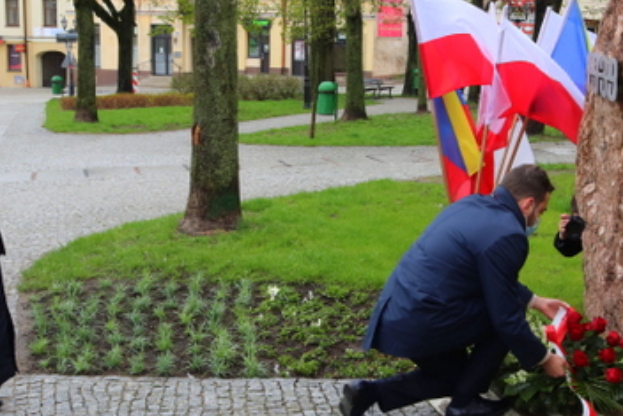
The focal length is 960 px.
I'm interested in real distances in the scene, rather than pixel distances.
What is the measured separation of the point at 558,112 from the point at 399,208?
4234mm

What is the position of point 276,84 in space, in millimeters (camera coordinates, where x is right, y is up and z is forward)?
(-1143, 4194, 32764)

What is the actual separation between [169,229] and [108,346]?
3221mm

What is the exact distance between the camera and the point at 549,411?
4787mm

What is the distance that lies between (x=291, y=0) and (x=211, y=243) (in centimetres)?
1846

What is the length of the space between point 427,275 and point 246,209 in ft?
20.2

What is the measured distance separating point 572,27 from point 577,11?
0.14 meters

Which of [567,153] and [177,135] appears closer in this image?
[567,153]

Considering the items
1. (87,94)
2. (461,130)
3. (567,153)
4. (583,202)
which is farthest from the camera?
(87,94)

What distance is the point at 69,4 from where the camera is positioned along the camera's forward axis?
57.9 meters

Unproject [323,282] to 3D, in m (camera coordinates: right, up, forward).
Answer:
(0.10, -0.60, 7.67)

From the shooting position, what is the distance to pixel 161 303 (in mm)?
7212

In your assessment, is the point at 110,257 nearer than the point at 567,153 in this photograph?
Yes

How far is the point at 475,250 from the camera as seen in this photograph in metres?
4.38

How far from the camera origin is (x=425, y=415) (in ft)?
16.6

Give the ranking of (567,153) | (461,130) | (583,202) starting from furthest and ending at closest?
(567,153), (461,130), (583,202)

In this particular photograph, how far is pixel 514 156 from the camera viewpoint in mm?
6993

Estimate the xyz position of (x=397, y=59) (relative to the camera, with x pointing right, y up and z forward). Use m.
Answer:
(5.07, 8.75, 56.27)

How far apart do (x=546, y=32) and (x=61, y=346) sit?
450 centimetres

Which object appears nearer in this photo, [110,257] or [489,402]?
[489,402]

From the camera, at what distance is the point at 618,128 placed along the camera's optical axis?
5.08m

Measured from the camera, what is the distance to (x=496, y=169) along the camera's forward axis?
7305mm

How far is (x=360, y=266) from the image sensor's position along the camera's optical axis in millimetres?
8029
